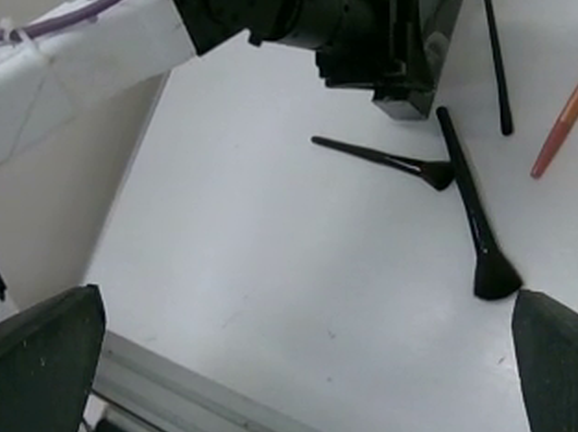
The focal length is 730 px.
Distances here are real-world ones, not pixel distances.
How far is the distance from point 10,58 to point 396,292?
359mm

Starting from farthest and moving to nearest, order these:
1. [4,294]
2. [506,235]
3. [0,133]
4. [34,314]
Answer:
[506,235], [4,294], [0,133], [34,314]

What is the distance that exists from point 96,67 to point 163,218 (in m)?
0.432

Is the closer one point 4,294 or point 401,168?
point 4,294

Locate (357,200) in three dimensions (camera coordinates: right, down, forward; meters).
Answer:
(0.065, -0.015, 0.687)

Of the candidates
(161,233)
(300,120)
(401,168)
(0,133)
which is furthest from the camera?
(161,233)

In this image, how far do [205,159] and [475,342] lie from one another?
408 mm

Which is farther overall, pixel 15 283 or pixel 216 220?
pixel 15 283

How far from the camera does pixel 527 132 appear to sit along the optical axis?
59.6cm

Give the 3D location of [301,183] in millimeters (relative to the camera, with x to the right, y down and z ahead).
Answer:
(14, -33, 739)

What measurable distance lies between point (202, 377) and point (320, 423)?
15.9 centimetres

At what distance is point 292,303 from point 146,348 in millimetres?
205

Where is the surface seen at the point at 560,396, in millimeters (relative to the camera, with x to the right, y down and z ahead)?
(44, 29, 115)

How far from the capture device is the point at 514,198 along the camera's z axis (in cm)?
58.5

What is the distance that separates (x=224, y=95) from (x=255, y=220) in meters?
0.185

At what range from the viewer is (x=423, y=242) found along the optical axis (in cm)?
62.6

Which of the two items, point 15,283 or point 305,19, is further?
point 15,283

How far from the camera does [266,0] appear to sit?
0.467m

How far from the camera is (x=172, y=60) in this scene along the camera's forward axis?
1.510 ft

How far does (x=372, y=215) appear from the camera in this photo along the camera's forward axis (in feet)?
2.199

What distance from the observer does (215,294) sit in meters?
0.767

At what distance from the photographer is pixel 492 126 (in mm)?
620

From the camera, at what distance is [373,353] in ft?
2.040
